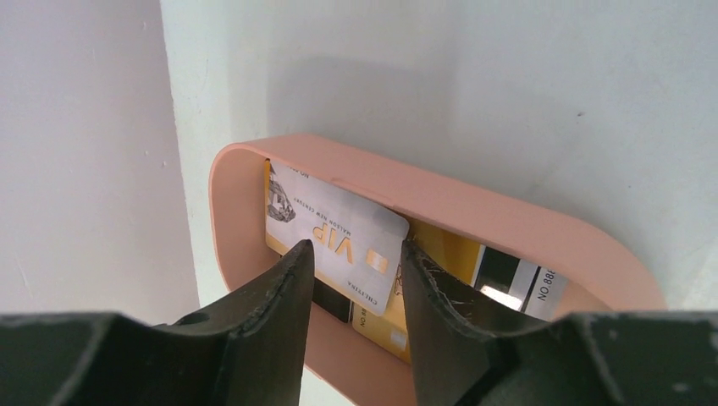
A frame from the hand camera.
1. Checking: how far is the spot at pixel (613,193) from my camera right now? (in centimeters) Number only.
11.1
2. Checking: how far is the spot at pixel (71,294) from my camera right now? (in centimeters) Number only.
31.3
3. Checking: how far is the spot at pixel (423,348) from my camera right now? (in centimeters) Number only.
9.0
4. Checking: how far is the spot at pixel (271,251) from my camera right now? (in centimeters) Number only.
21.8
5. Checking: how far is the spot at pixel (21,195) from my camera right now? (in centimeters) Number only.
26.3
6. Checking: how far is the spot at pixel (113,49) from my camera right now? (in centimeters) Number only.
27.5
